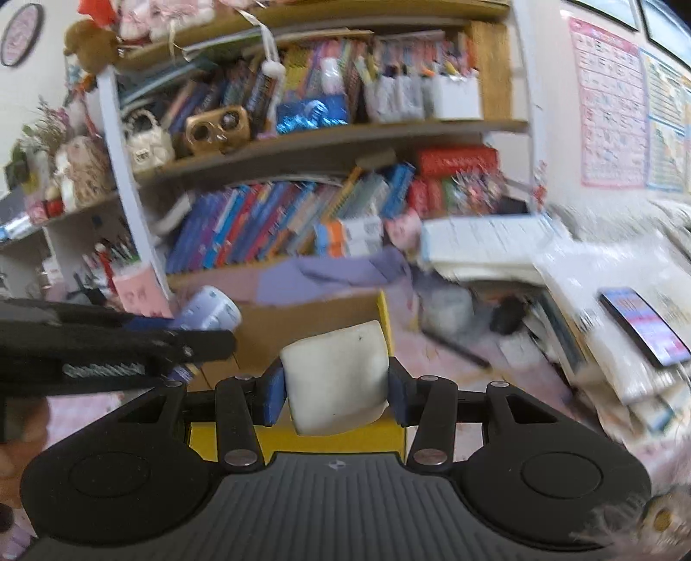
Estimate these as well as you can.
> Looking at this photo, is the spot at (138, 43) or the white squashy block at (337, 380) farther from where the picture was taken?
Probably the spot at (138, 43).
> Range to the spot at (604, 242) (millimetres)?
The depth is 703 mm.
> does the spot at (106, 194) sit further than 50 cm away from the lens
Yes
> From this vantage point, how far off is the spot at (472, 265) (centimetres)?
The depth is 48.1 cm.
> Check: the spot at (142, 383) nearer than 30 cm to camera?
Yes
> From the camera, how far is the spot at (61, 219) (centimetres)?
That's 73.5 cm.
